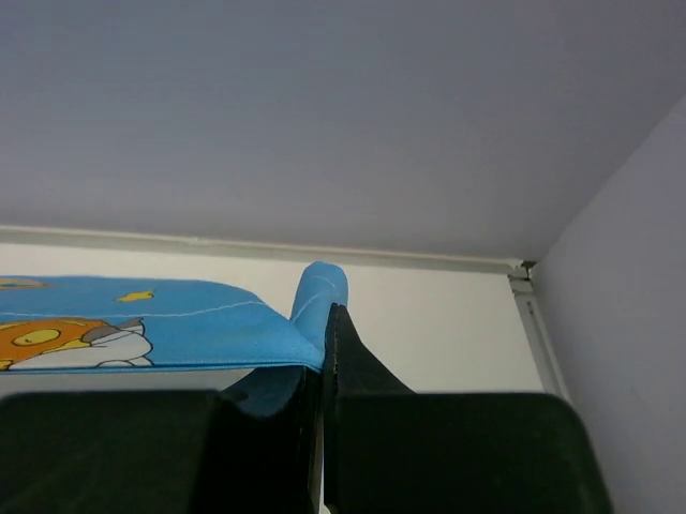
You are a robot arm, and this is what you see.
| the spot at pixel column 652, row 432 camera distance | 467mm. |
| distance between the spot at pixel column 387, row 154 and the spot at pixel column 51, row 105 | 373mm. |
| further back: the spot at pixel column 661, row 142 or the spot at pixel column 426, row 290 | The spot at pixel column 426, row 290. |
